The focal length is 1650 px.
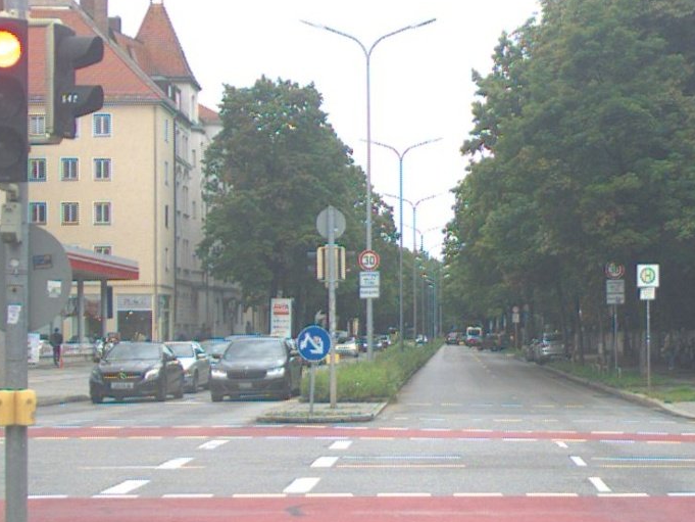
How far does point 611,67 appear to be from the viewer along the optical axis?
4643cm

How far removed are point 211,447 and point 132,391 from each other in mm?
18174

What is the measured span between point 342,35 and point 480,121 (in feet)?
74.2

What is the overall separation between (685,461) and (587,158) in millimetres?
26832

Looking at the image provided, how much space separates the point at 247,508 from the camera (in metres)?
14.5

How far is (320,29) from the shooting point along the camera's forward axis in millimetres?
50472

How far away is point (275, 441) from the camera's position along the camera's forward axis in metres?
23.4

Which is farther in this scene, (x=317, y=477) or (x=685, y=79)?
(x=685, y=79)

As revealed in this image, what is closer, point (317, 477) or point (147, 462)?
point (317, 477)

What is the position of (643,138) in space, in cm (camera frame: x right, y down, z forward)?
(866, -343, 4795)

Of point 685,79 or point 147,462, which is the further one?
point 685,79

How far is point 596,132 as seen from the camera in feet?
150

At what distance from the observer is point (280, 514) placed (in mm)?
14023

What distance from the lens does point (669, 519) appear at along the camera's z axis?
13.6 m

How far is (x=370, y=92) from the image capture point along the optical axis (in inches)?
1981

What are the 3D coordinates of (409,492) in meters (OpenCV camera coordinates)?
(0.61, 2.14, 15.96)

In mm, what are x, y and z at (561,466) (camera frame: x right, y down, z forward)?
(2489, 2270, 18966)

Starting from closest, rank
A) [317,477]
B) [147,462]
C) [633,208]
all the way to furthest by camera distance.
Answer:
[317,477] < [147,462] < [633,208]

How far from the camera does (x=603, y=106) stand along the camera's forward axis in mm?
45949

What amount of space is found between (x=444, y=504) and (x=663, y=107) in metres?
36.8

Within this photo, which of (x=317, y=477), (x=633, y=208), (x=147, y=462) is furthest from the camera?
(x=633, y=208)

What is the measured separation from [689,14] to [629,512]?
127 ft

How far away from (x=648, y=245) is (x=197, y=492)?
3353cm
